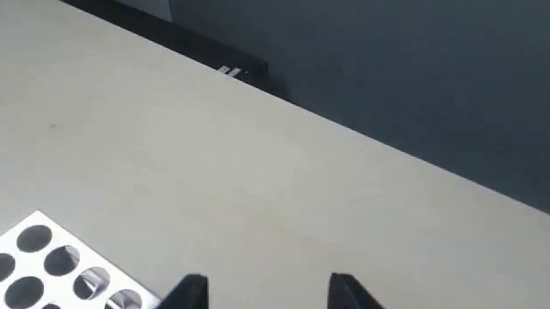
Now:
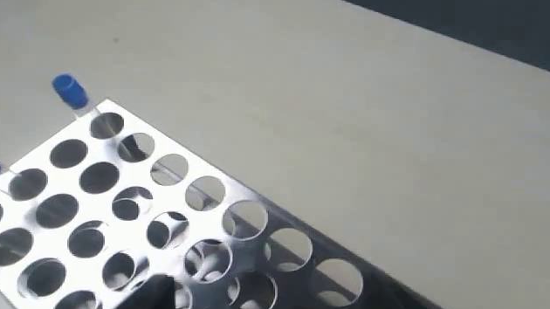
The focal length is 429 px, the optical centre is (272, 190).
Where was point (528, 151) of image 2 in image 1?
[415, 243]
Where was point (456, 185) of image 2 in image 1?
[355, 275]
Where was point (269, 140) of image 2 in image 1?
[195, 230]
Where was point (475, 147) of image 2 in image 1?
[372, 238]
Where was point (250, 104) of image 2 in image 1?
[179, 194]
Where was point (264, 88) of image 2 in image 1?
[192, 179]
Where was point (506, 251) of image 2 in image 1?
out of view
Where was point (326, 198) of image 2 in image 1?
[243, 288]
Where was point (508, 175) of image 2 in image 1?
[398, 265]
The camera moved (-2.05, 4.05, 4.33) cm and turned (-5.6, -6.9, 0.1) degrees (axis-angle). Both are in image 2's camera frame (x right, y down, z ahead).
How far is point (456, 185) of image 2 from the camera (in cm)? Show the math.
Match in image 1: (355, 275)
Lens distortion: small
With the camera's turn undone = (355, 275) rotated by (5.6, 6.9, -0.1) degrees = (409, 234)
Disparity in y = 234 − 185 = 49 px
Pixels from centre = 234 − 190 = 44 px
Depth = (focal length × move down − pixels from centre × move ahead) ÷ disparity = (429 × 4.05 − 44 × 4.33) ÷ 49 = (1737.45 − 190.52) ÷ 49 = 1546.93 ÷ 49 = 31.6 cm
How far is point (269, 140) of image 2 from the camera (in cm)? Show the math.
Match in image 1: (195, 230)
Lens distortion: small
With the camera's turn undone = (195, 230) rotated by (5.6, 6.9, -0.1) degrees = (248, 188)
Disparity in y = 188 − 140 = 48 px
Pixels from centre = 188 − 190 = -2 px
Depth = (focal length × move down − pixels from centre × move ahead) ÷ disparity = (429 × 4.05 − (-2) × 4.33) ÷ 48 = (1737.45 − (-8.66)) ÷ 48 = 1746.11 ÷ 48 = 36.4 cm
